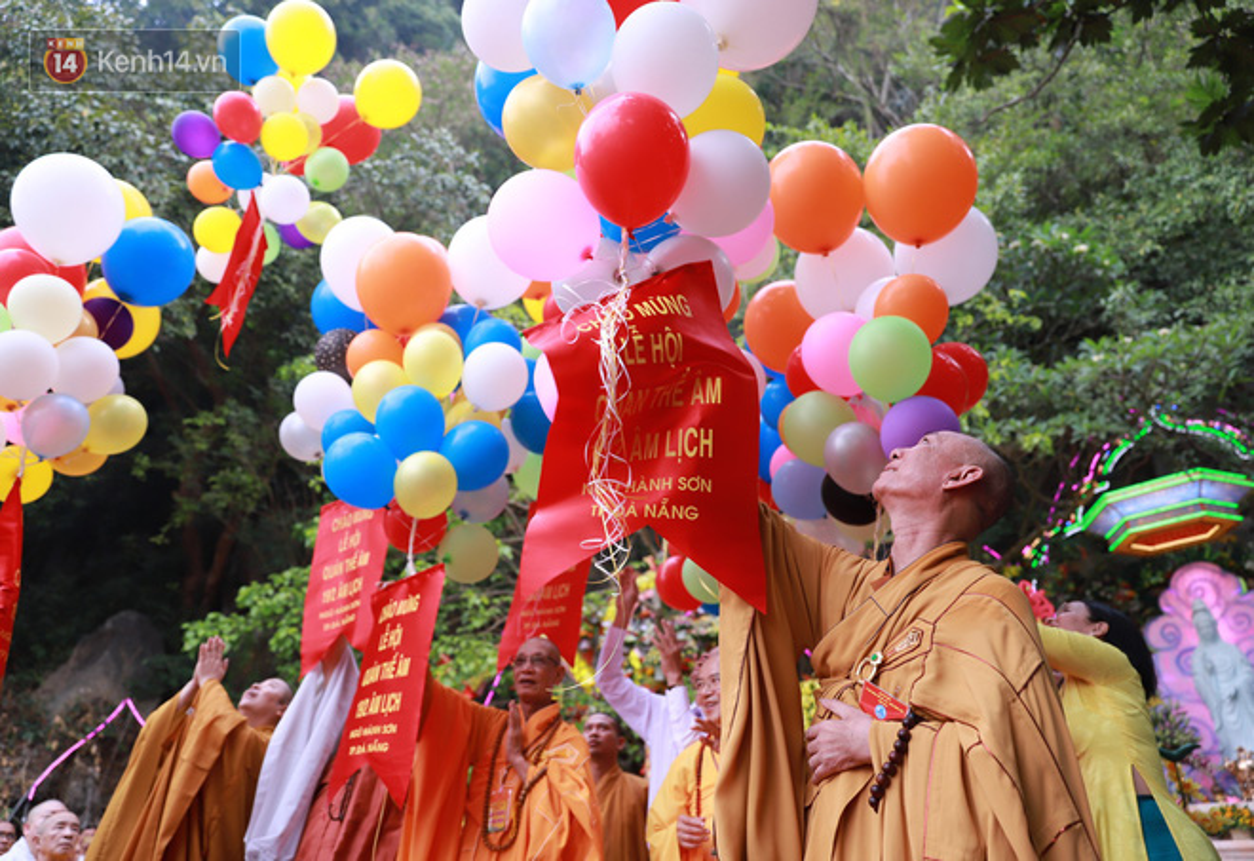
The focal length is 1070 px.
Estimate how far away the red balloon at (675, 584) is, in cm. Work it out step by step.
Edges: (668, 557), (689, 612)
Real size ≈ 24.0 cm
Size in the image = √((689 − 668)² + (612 − 557)²) = 59 px
Distance from the camera = focal length × real size / size in the image = 1070 × 24.0 / 59 = 435.3 cm
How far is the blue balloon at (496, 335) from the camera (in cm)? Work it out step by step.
Edges: (463, 341), (520, 335)
Real size ≈ 22.6 cm
Size in the image = √((520 − 463)² + (341 − 335)²) = 57 px
Distance from the camera = focal length × real size / size in the image = 1070 × 22.6 / 57 = 424.2 cm
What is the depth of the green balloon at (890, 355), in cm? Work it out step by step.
Edges: (889, 315), (889, 404)
Real size ≈ 27.8 cm
Size in the image = 404 − 315 = 89 px
Distance from the camera = focal length × real size / size in the image = 1070 × 27.8 / 89 = 334.2 cm
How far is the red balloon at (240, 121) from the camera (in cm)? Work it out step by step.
Edges: (237, 91), (237, 142)
Real size ≈ 23.5 cm
Size in the image = 142 − 91 = 51 px
Distance from the camera = focal length × real size / size in the image = 1070 × 23.5 / 51 = 493.0 cm
